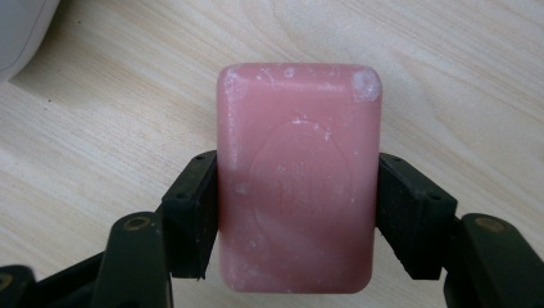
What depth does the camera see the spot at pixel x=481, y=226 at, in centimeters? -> About 6.6 cm
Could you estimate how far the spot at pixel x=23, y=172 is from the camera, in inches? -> About 5.9 in
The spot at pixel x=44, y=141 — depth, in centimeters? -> About 14.7 cm
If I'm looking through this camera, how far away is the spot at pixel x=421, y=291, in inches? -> About 5.8 in
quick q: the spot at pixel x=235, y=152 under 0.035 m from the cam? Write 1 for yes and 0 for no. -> 0
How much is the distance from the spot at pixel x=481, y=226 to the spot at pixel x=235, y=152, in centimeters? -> About 6.5 cm
